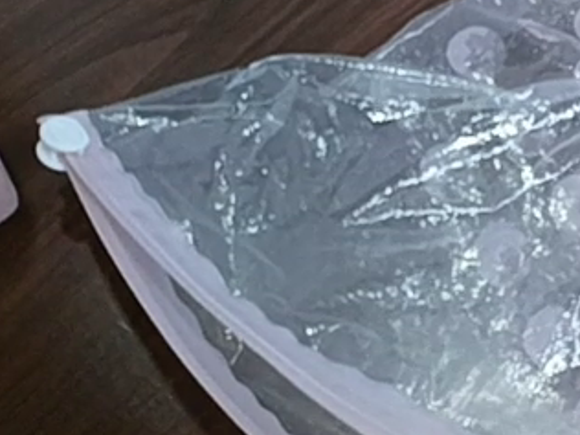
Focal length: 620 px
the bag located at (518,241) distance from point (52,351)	7.2 inches
